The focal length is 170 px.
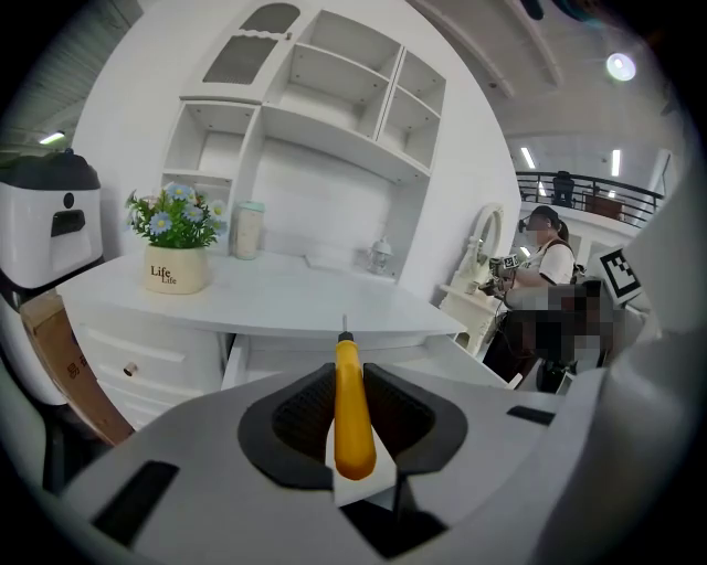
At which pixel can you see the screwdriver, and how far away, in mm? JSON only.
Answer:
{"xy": [350, 407], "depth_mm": 82}

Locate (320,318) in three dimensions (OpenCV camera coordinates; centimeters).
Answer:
(-5.3, 6.4, 29.2)

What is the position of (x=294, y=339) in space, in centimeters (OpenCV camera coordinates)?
(-12.5, 12.6, 35.0)

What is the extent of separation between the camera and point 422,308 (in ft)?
1.675

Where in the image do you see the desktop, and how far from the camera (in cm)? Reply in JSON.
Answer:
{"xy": [277, 310], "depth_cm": 27.3}

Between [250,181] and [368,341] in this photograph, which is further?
[250,181]

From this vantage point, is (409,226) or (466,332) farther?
(466,332)

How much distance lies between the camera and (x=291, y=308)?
29.5cm

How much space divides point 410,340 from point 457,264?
107.7cm

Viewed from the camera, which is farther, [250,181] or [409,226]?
[409,226]

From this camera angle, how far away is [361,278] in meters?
0.677

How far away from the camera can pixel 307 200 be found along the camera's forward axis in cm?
70.1

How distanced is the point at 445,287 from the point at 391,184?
2.709ft

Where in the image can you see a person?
(547, 276)

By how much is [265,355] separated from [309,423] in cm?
30.8

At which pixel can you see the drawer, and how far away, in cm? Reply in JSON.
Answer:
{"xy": [253, 356], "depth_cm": 30.3}

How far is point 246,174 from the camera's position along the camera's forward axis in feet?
1.526

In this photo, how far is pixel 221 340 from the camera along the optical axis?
0.692 ft

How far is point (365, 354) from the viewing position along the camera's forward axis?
1.364 ft

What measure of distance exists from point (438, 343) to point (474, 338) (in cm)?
69.1

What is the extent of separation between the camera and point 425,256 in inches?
41.74
